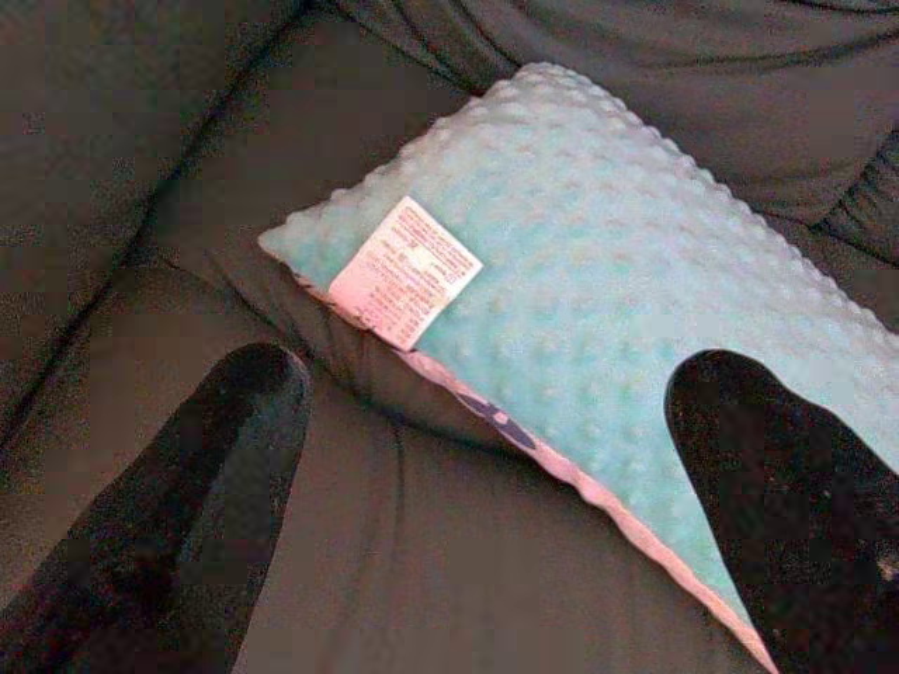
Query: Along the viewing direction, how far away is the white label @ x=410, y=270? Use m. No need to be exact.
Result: Approx. 0.26 m.
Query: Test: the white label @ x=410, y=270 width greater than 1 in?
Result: Yes.
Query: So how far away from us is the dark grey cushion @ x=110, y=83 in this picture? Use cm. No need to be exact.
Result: Approx. 23 cm.
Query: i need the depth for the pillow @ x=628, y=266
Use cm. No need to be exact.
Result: Approx. 27 cm.
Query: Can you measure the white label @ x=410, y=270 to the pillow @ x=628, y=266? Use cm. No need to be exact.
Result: Approx. 11 cm.
